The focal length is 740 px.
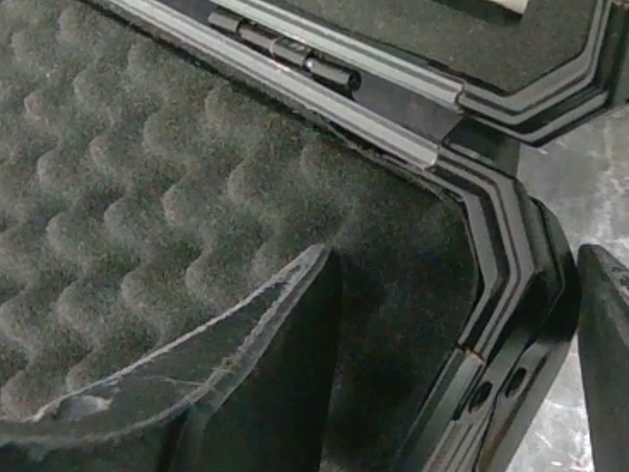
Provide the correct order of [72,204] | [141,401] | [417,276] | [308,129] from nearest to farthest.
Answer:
[141,401] < [417,276] < [308,129] < [72,204]

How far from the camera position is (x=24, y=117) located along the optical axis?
0.225 m

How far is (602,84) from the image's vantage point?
106mm

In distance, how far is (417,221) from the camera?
14.1 cm

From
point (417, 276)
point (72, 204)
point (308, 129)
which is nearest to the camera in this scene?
point (417, 276)

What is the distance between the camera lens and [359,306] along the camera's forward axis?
146 millimetres

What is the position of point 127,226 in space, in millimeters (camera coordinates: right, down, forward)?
(-44, -3, 193)

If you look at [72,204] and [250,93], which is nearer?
[250,93]

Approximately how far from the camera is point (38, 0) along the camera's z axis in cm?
23.0

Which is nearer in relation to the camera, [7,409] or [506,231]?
[506,231]

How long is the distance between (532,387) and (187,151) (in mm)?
99

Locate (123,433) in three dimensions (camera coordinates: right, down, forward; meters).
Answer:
(-0.015, 0.016, 0.067)

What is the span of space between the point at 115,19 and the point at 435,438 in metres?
0.143

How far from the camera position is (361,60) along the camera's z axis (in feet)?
0.452

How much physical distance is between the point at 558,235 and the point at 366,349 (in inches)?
1.66

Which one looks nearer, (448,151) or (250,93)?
(448,151)

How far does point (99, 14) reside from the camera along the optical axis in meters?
0.211

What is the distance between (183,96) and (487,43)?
0.305 feet

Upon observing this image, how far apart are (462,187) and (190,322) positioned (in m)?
0.076

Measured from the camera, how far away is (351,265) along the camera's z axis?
0.150 metres

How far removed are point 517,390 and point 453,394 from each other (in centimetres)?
1.5

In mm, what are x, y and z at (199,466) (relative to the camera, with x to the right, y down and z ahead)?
(-10, 22, 75)

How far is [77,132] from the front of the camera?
211mm
